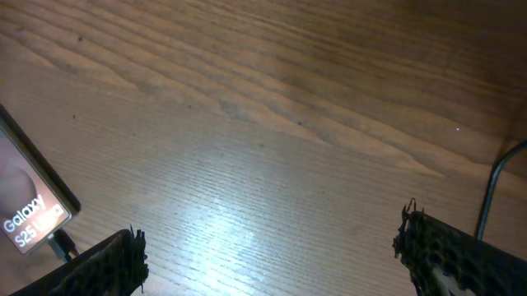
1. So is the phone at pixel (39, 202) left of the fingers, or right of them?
left
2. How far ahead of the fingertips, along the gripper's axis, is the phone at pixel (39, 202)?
roughly 14.5 centimetres
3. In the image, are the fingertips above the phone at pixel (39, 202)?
no
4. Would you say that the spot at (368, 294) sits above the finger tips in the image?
no
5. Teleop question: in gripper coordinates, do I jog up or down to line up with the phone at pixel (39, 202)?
down
